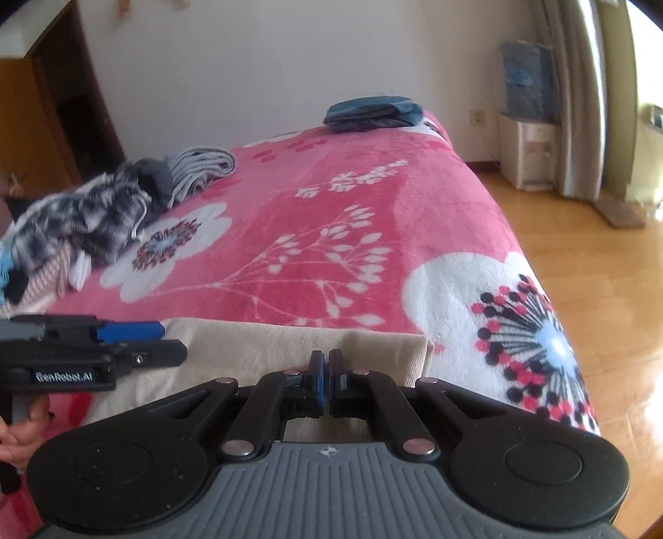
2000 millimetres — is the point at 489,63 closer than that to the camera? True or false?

True.

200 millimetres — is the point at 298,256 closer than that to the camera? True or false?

False.

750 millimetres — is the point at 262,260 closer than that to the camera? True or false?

True.

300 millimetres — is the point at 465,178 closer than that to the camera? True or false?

False.

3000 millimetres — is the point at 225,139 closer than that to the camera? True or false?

True.

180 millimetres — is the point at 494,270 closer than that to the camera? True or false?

False.

